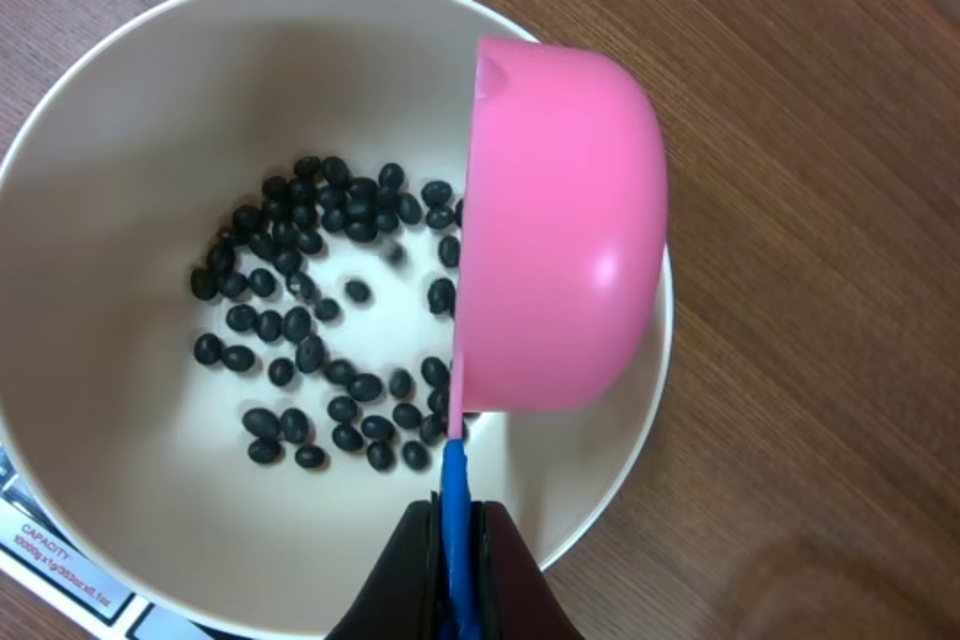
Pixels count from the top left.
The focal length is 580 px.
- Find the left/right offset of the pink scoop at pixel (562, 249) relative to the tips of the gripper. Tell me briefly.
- About 0.6 inches right, I think.
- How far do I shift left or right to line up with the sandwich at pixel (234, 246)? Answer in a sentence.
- No sandwich in view, so I can't say.
